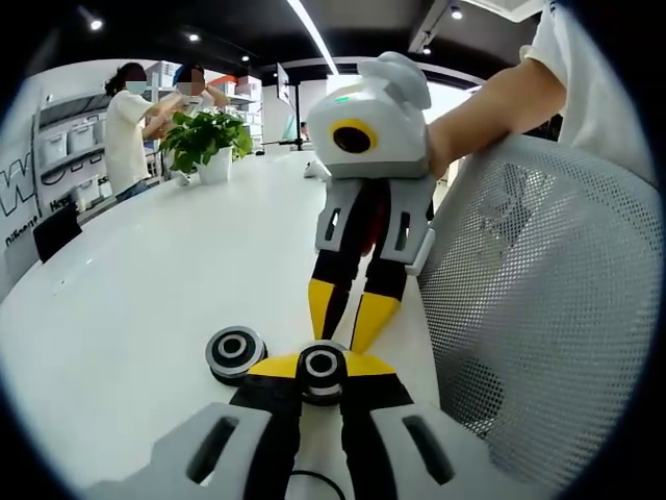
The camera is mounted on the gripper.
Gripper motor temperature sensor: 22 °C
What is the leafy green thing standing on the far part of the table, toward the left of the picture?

A potted plant

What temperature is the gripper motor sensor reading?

The gripper motor temperature sensor reads 22 °C.

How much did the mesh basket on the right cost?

Can't tell from the photo

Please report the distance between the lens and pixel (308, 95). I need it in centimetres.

473.2

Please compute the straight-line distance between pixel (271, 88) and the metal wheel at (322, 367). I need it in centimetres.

638.1

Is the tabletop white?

Yes, the tabletop is white.

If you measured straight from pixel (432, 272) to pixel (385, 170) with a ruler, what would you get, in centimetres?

14.8

